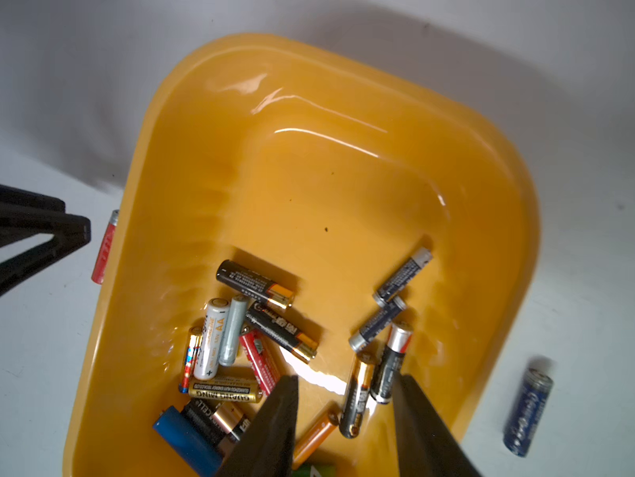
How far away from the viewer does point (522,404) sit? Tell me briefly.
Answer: I'd say 151 mm.
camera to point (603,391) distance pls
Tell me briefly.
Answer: Roughly 149 mm.
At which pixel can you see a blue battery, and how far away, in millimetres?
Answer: (527,410), 149 mm
